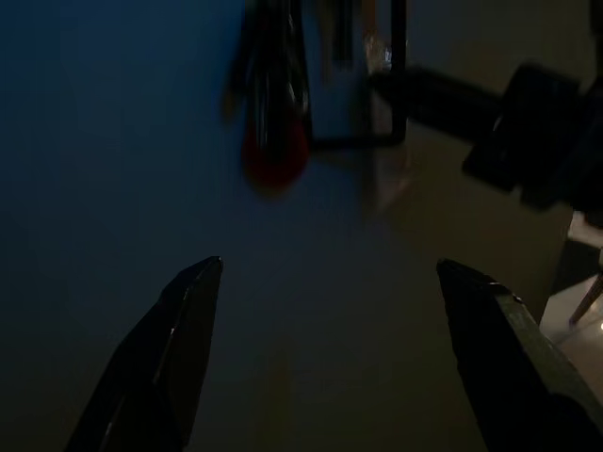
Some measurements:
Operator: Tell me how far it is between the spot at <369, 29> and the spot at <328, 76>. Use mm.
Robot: 46 mm.
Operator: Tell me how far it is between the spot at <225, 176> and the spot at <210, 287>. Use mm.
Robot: 177 mm.
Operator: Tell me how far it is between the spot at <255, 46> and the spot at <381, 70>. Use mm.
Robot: 91 mm.
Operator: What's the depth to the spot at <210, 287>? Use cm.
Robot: 10.0 cm.
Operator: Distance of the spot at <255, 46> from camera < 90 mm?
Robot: No.
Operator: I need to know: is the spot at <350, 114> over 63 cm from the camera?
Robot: No.
